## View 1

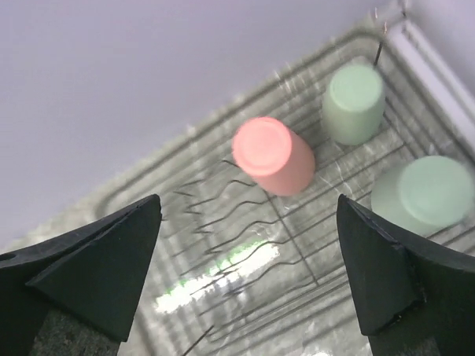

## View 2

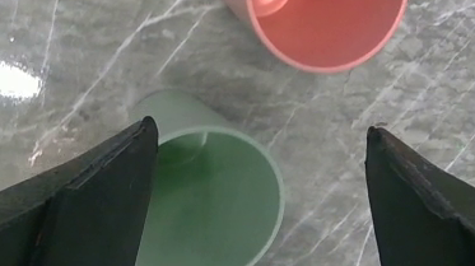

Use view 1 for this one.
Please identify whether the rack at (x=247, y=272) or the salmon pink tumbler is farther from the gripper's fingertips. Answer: rack
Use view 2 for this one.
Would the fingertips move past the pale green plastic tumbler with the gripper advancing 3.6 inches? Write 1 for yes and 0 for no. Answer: 1
